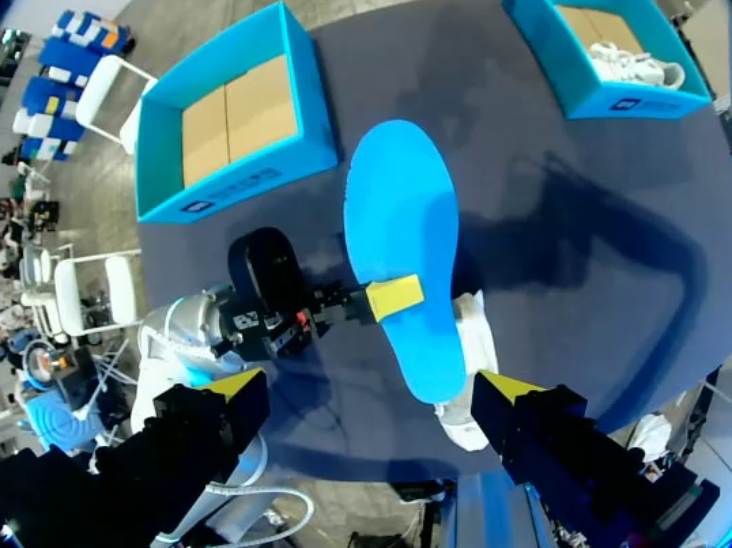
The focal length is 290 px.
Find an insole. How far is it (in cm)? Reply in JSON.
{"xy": [404, 249], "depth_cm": 21.4}
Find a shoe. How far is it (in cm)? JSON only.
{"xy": [474, 339], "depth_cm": 37.2}
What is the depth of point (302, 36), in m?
0.373
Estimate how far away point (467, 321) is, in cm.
31.6
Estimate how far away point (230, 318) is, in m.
0.237
